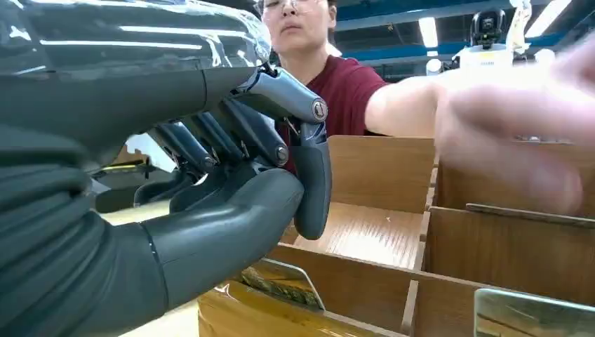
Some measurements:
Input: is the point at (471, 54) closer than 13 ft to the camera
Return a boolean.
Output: True
